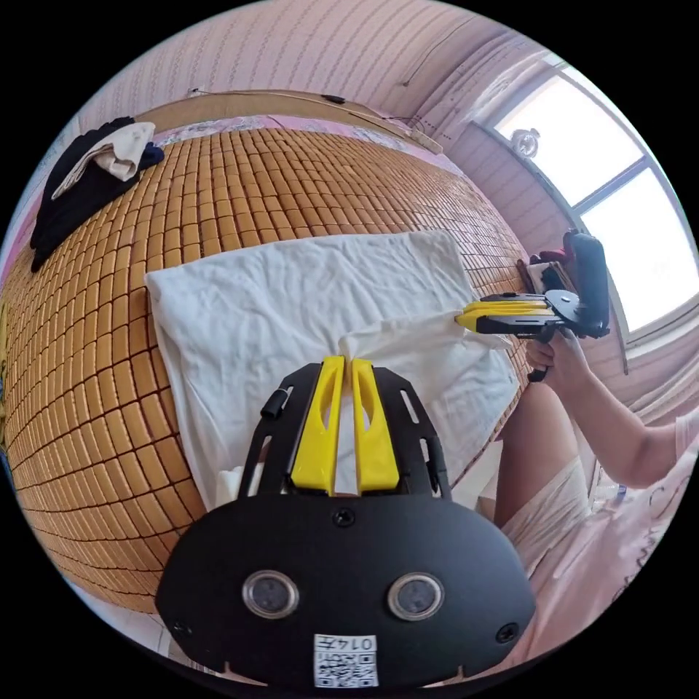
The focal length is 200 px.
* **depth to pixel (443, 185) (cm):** 52.4
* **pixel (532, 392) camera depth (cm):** 39.4
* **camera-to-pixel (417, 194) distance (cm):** 40.6
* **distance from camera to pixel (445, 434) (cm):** 23.2
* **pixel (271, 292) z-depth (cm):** 19.7
